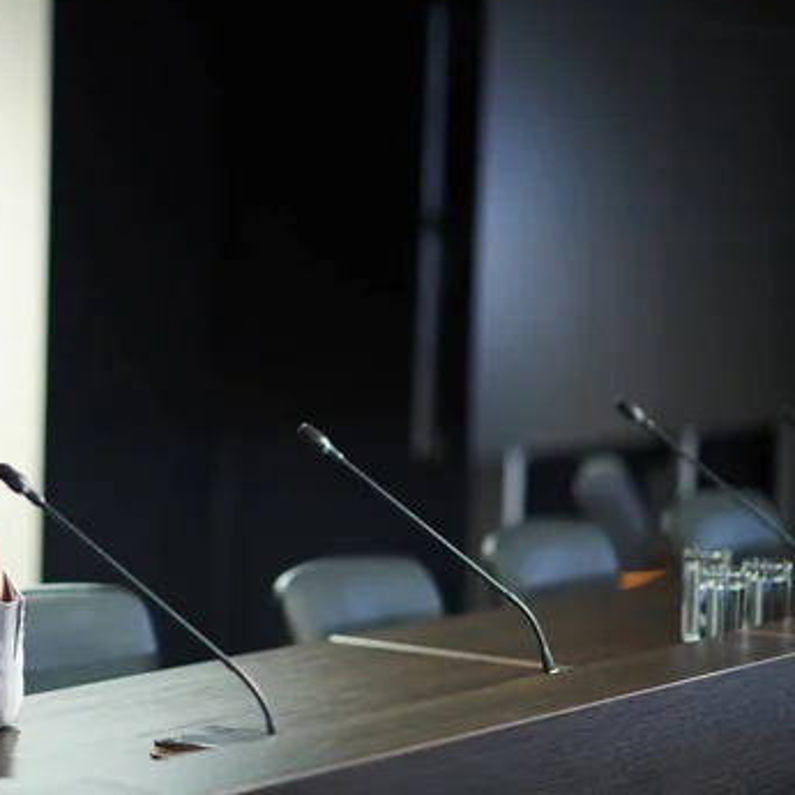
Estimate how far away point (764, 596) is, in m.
3.457
